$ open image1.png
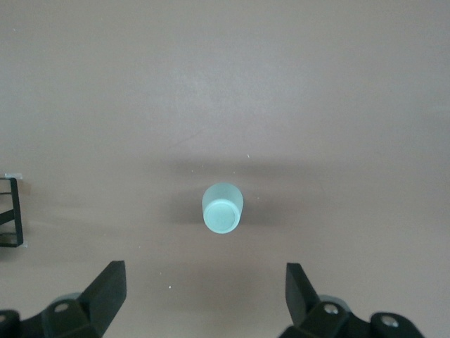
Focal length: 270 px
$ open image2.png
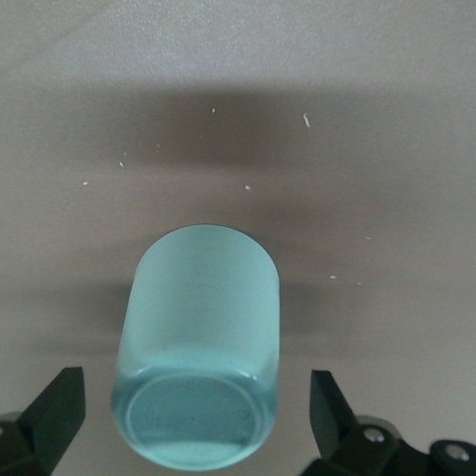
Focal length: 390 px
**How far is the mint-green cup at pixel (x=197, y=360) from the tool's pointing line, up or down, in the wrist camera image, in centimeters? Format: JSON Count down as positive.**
{"down_cm": -3}

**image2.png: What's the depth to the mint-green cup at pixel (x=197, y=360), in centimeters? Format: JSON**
{"result_cm": 12}

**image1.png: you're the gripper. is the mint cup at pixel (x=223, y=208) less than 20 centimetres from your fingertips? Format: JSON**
{"result": false}

